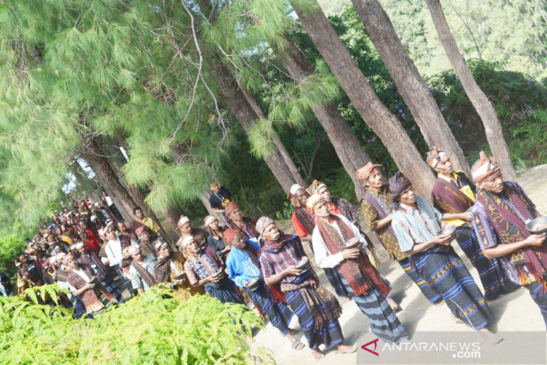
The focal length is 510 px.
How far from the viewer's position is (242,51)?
668 cm

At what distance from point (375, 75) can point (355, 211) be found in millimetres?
7615

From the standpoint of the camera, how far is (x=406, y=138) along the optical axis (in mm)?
7281

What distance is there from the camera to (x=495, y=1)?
120ft

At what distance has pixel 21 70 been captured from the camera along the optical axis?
796cm

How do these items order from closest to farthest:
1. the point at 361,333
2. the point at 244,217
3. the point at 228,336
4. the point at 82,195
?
1. the point at 228,336
2. the point at 361,333
3. the point at 244,217
4. the point at 82,195

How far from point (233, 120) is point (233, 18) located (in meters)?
5.77

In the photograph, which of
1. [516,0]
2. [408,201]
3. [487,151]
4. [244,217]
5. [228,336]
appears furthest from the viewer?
[516,0]

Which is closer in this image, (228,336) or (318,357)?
(228,336)

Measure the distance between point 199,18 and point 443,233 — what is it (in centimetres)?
559

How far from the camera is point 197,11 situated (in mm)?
7984

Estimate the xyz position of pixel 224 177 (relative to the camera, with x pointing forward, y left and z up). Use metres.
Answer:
(9.36, 0.89, 0.10)

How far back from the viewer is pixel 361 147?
327 inches

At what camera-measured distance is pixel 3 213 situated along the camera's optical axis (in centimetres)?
1722

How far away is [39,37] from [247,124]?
3.51m

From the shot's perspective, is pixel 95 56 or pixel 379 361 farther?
pixel 95 56

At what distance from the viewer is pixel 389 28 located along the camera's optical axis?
7.43m

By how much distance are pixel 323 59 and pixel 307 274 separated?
3.91 m

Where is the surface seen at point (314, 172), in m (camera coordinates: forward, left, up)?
(13.80, -1.10, 0.26)

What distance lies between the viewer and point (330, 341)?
15.5 feet

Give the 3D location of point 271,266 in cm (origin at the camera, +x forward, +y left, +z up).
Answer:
(458, 2, -75)

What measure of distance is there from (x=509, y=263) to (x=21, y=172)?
1082 centimetres

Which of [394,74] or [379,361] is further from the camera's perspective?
[394,74]
